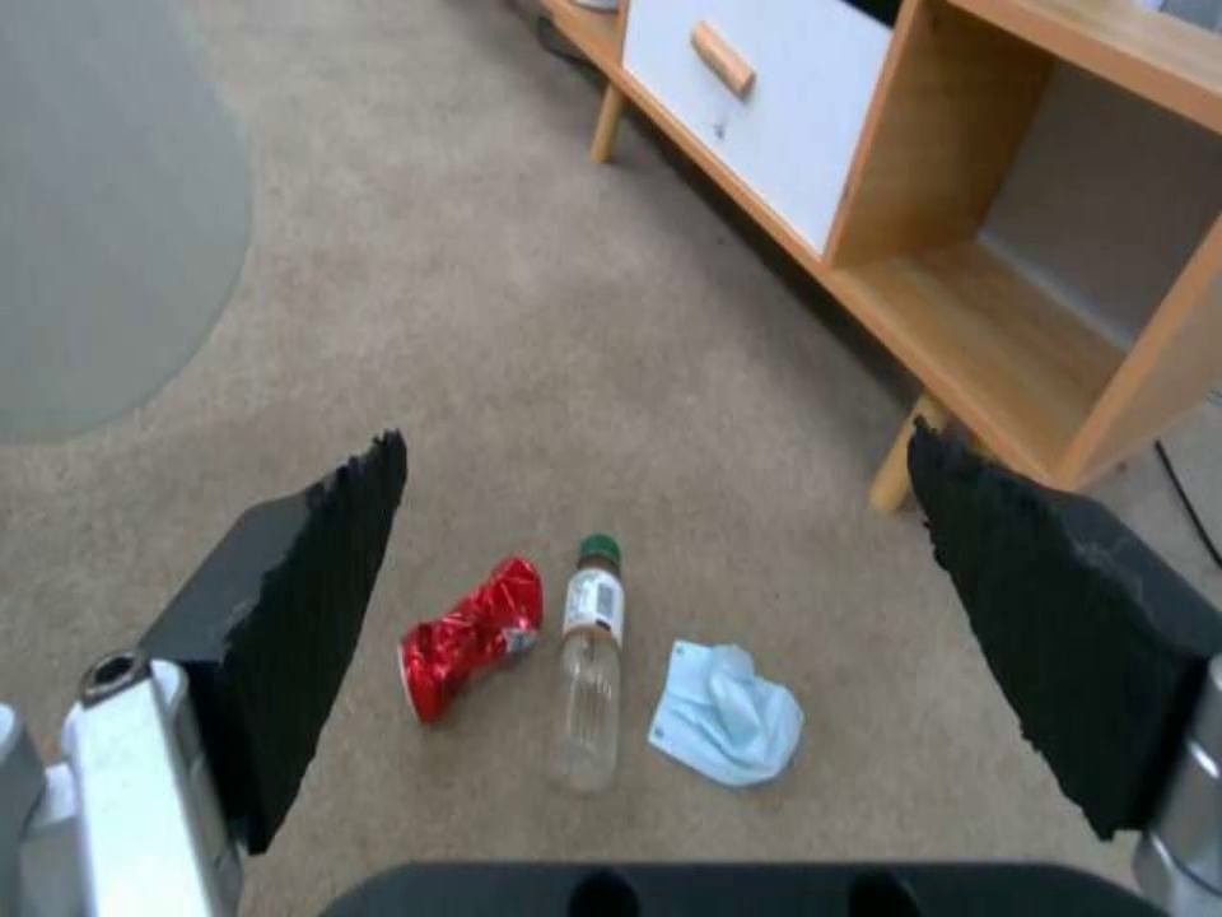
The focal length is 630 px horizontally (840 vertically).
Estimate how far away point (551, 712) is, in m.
0.518
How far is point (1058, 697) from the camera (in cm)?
8.5
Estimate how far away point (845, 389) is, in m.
0.877
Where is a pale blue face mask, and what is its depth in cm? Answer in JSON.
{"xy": [732, 724], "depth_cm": 50.6}
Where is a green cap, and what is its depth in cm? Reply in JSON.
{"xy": [596, 545], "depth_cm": 56.9}
